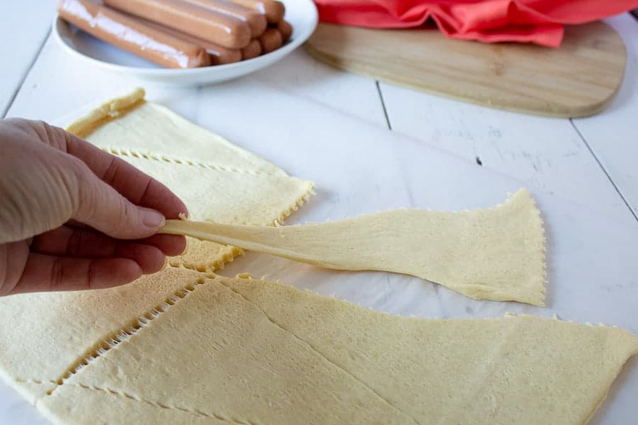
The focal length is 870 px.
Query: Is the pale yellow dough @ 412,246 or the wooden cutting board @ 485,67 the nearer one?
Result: The nearer one is the pale yellow dough.
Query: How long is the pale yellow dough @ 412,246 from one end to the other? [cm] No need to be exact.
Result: My estimate is 20 cm.
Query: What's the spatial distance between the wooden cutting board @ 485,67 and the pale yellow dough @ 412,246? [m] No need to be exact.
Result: Roughly 0.21 m in a straight line.
